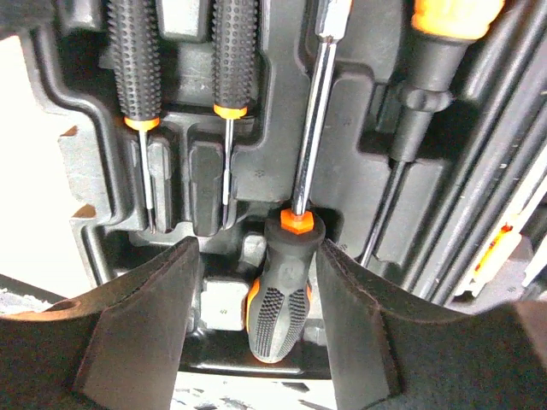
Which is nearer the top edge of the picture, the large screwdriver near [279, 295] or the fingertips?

the fingertips

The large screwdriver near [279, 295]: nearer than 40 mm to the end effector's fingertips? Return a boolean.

true

